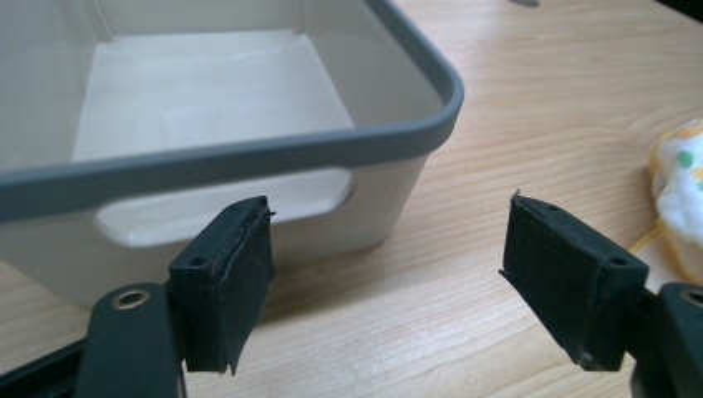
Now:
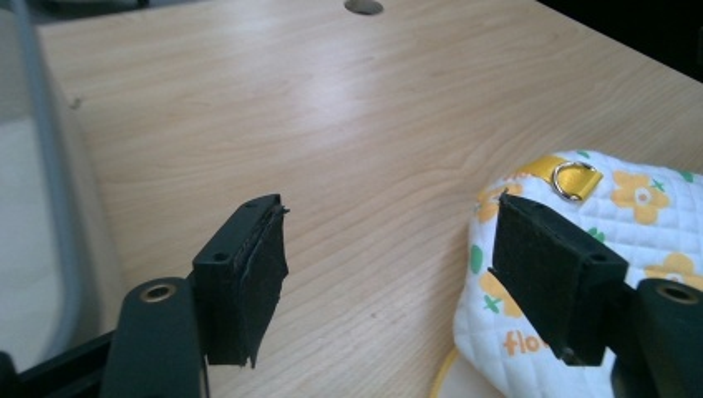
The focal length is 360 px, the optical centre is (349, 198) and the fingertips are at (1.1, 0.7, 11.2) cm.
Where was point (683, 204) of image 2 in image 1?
out of view
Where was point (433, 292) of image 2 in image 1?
[613, 208]
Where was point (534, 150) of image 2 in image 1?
[697, 130]
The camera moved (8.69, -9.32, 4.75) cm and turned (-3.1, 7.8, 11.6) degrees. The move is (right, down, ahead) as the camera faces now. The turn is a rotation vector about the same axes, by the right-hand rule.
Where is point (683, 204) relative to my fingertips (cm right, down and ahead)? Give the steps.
In image 1: out of view, so can't triangulate
Depth ≈ 18.8 cm
Right of the camera ≈ 17.6 cm
Down from the camera ≈ 0.3 cm
From the fingertips = (right, down, depth) − fingertips = (17.6, 0.3, 18.8) − (1.1, 0.7, 11.2) = (16.5, -0.4, 7.6) cm
Is that point where the fingertips would close? no
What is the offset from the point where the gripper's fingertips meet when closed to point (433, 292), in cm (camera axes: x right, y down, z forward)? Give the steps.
In image 1: (613, 208)
Lens distortion: small
Without the rotation = (613, 208) rotated by (3.1, -7.8, -11.6) degrees = (540, 144)
Parallax in y = 144 − 292 = -148 px
Pixels from centre = 144 − 198 = -54 px
Depth = (focal length × move down − pixels from centre × move ahead) ÷ parallax = (360 × (-9.32) − (-54) × 4.75) ÷ (-148) = (-3355.2 − (-256.5)) ÷ (-148) = -3098.7 ÷ (-148) = 20.9 cm
Right of the camera = (x − centre x) × depth ÷ focal length = (433 − 349) × 20.9 ÷ 360 = 4.9 cm
Down from the camera = (y − centre y) × depth ÷ focal length = (292 − 198) × 20.9 ÷ 360 = 5.5 cm
From the fingertips = (right, down, depth) − fingertips = (4.9, 5.5, 20.9) − (1.1, 0.7, 11.2) = (3.8, 4.8, 9.7) cm
Is that point where the fingertips would close? no
